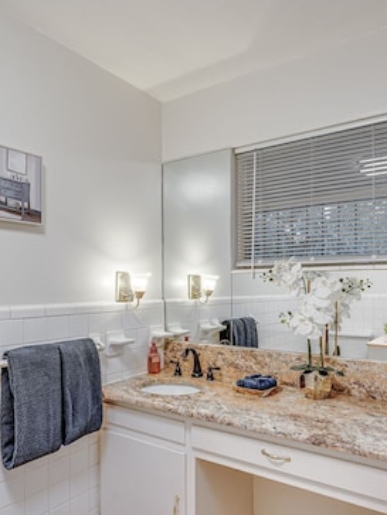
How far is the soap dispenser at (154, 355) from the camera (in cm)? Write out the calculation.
Edge pixels: (154, 340), (153, 374)
Physical size ~ 20.1 cm
Size in pixels = sqrt((154 - 153)**2 + (374 - 340)**2) = 34 px
Focal length ~ 390 px
Depth = focal length * physical size / size in pixels = 390 * 20.1 / 34 = 230.6 cm
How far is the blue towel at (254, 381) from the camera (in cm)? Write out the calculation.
Edge pixels: (236, 382), (277, 382)
Physical size ~ 19.8 cm
Size in pixels = 277 - 236 = 41 px
Depth = focal length * physical size / size in pixels = 390 * 19.8 / 41 = 188.3 cm
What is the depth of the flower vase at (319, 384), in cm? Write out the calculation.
Edge pixels: (301, 388), (332, 388)
Physical size ~ 13.4 cm
Size in pixels = 332 - 301 = 31 px
Depth = focal length * physical size / size in pixels = 390 * 13.4 / 31 = 168.6 cm
